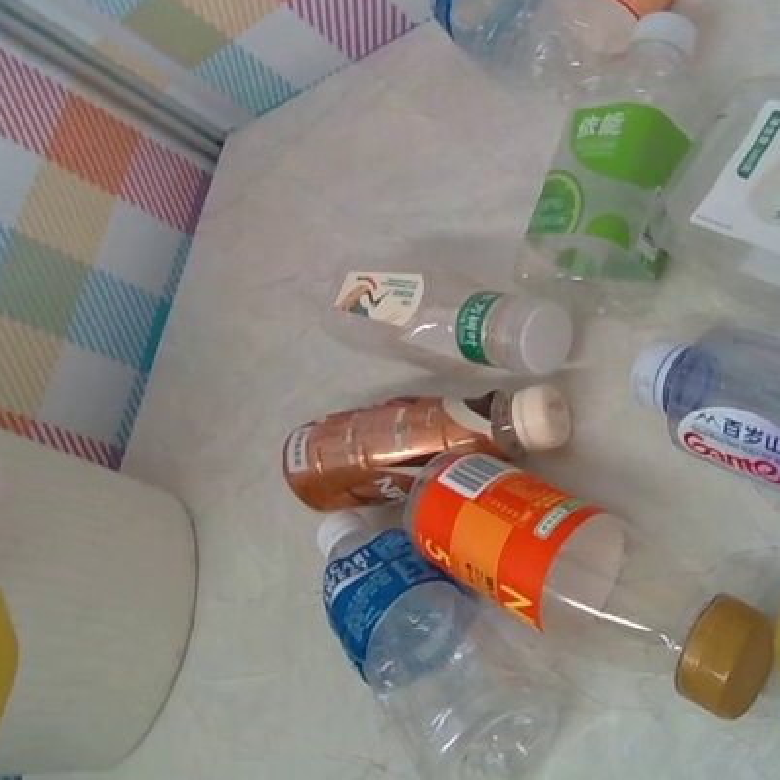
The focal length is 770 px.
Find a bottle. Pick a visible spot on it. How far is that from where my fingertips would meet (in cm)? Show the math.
Where the fingertips would meet: pixel (392, 618), depth: about 9.3 cm
Bottle: pixel (530, 546), depth: about 31.3 cm
Forward = object depth - fingertip depth = 31.3 - 9.3 = 22.0 cm
Right of the fingertips: about 6.0 cm
Down from the fingertips: about 5.4 cm
Distance = sqrt(forward^2 + right^2 + down^2) = sqrt(22.0^2 + 6.0^2 + 5.4^2) = 23.4 cm
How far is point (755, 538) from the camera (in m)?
0.308
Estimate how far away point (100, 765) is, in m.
0.558
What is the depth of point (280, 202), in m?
0.729
